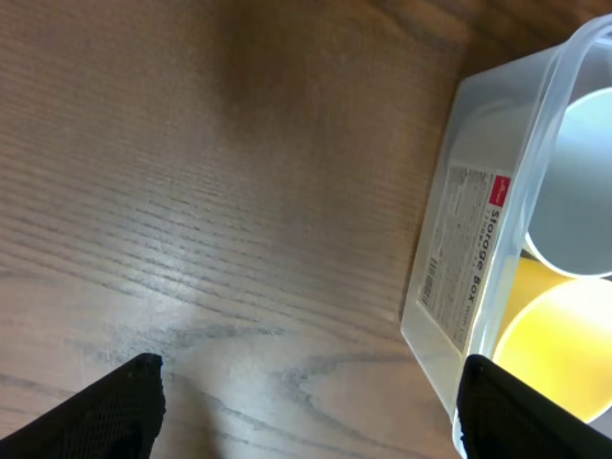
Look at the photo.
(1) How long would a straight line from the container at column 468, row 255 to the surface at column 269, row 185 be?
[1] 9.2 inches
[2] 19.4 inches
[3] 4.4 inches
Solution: [3]
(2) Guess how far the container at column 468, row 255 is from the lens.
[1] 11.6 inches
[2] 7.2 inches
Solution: [2]
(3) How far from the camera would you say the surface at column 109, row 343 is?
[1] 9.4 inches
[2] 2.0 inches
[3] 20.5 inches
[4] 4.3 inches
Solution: [1]
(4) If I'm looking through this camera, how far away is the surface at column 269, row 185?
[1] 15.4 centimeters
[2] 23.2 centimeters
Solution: [2]
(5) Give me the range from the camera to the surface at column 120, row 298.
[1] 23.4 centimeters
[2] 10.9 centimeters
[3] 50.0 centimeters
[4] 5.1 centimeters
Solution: [1]
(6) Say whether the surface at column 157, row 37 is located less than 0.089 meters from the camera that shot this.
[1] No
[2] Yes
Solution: [1]
